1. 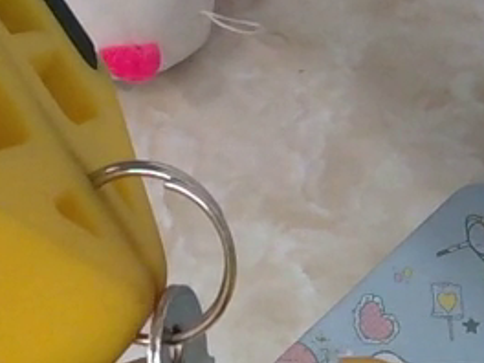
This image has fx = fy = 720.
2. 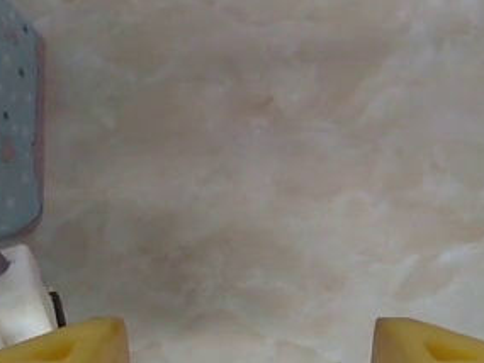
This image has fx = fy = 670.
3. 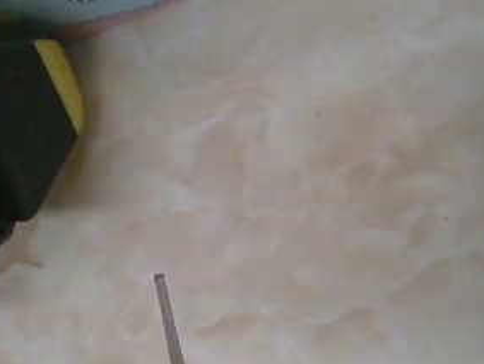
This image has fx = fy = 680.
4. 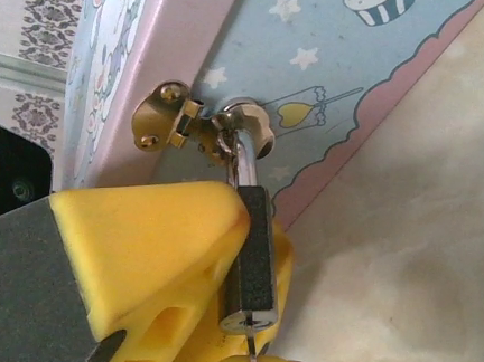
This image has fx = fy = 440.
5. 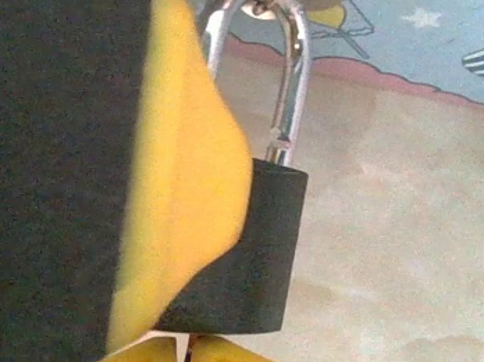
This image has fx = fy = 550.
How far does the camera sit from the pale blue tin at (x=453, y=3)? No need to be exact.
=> 0.10 m
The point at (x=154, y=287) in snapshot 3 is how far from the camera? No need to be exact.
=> 0.22 m
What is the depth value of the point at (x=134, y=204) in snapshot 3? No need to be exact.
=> 0.23 m
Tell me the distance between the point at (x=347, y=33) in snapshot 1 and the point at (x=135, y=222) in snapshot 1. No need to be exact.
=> 0.42 m
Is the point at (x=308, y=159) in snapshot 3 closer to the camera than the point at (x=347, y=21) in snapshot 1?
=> yes
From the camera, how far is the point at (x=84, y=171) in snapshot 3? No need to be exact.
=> 0.25 m
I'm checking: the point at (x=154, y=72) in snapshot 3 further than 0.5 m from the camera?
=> no
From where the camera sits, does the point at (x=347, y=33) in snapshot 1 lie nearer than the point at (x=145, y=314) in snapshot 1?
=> no
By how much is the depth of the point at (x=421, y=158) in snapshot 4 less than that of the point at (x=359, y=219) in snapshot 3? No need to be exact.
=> 0.07 m
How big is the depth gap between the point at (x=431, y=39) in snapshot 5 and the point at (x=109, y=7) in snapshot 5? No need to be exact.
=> 0.07 m
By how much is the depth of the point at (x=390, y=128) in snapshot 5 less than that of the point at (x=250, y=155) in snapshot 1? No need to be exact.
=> 0.29 m
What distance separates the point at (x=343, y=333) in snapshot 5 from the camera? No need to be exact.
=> 0.13 m
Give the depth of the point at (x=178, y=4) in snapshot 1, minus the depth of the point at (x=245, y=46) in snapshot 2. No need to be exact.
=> 0.09 m
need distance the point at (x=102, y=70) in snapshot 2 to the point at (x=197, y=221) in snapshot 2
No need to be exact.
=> 0.11 m
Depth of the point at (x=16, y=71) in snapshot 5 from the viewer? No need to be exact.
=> 0.04 m
